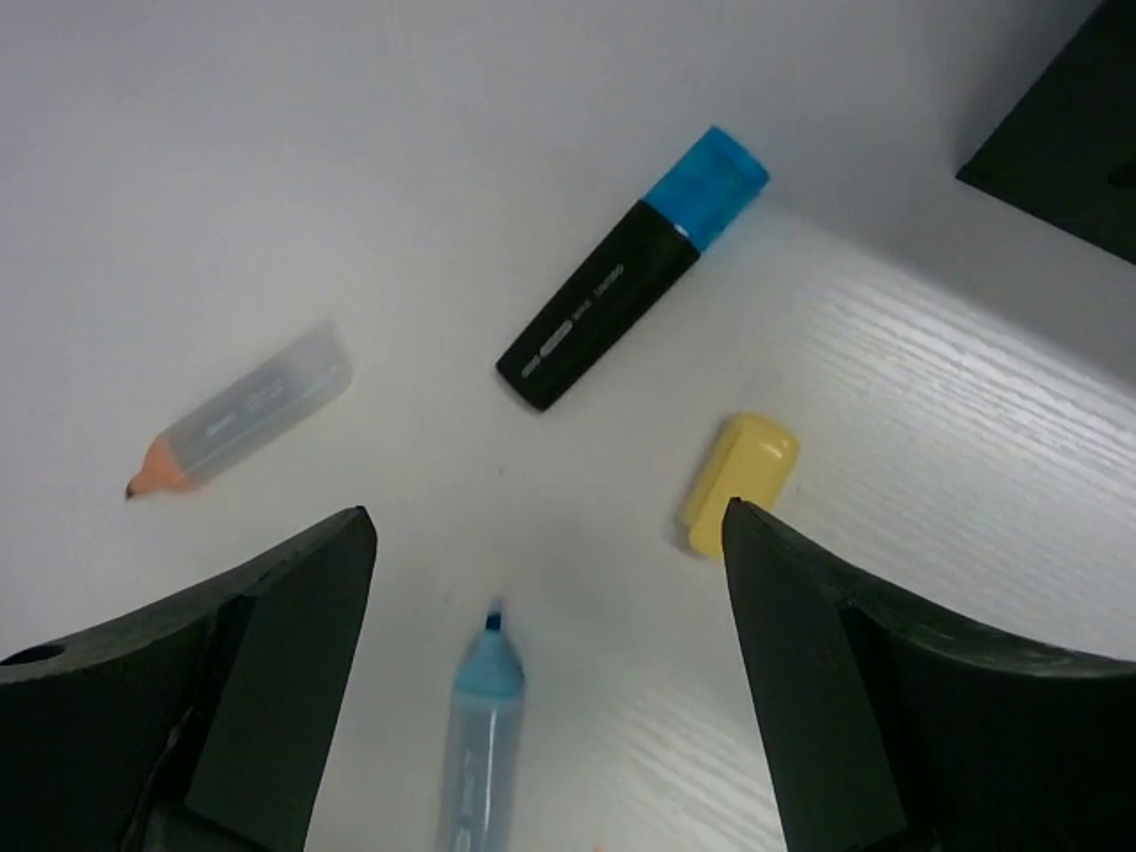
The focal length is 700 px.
Am I right that the blue-capped marker located at (707,187) is wider than 0.01 m?
1. No
2. Yes
Answer: 2
Give me the longest visible dimension of the blue-capped marker located at (707,187).
1. 0.267 m
2. 0.428 m
3. 0.104 m
4. 0.167 m
Answer: 3
How long would a straight line from the yellow highlighter located at (755,453) to the blue-capped marker located at (707,187) be?
1. 0.161 m
2. 0.043 m
3. 0.083 m
4. 0.312 m
Answer: 3
what depth is the blue-capped marker located at (707,187) at
1. 0.215 m
2. 1.003 m
3. 0.465 m
4. 0.100 m
Answer: 1
